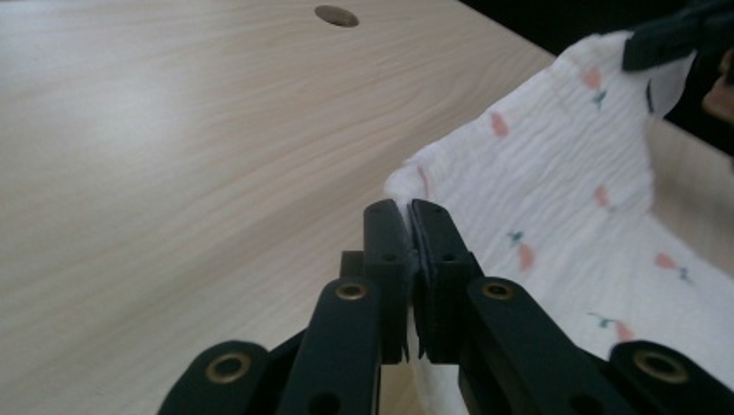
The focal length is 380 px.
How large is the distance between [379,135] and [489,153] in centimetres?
10.1

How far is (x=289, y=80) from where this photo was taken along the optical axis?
303 millimetres

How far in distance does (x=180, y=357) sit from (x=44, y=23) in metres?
0.276

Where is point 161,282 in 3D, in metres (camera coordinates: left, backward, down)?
(0.093, -0.169, 0.034)

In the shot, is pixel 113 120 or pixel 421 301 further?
pixel 113 120

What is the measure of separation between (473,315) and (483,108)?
32.1 cm

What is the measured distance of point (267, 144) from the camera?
247 mm

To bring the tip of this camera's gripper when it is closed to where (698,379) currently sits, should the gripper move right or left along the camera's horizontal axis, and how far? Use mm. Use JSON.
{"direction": "right", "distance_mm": 38}

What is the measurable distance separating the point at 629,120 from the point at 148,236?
31.4cm

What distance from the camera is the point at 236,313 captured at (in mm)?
169

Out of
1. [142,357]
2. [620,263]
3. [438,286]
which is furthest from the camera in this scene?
[620,263]

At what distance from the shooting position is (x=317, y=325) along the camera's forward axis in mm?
63

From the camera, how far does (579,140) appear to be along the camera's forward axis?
245 mm

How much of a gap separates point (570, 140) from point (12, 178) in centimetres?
31.2

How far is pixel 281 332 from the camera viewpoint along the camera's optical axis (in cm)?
16.8

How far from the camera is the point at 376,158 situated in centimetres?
26.5

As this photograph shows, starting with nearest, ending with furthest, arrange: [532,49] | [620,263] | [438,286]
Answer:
1. [438,286]
2. [620,263]
3. [532,49]

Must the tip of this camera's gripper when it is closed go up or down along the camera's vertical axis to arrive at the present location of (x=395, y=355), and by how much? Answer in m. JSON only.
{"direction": "down", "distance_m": 0.024}

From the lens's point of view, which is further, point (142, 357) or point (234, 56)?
point (234, 56)

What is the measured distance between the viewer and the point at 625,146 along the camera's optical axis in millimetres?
269

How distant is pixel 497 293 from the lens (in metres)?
0.074

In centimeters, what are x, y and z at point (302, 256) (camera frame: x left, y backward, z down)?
(3.4, -19.6, 2.6)

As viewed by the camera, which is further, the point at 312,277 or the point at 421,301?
the point at 312,277

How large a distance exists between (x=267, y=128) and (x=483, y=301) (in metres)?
0.220

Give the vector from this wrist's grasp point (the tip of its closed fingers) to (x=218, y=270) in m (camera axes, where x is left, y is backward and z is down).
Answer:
(0.081, -0.067, 0.023)

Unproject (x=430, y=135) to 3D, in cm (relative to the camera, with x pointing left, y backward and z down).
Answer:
(-5.0, -30.0, -5.8)

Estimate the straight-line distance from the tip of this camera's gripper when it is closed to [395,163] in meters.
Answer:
0.158
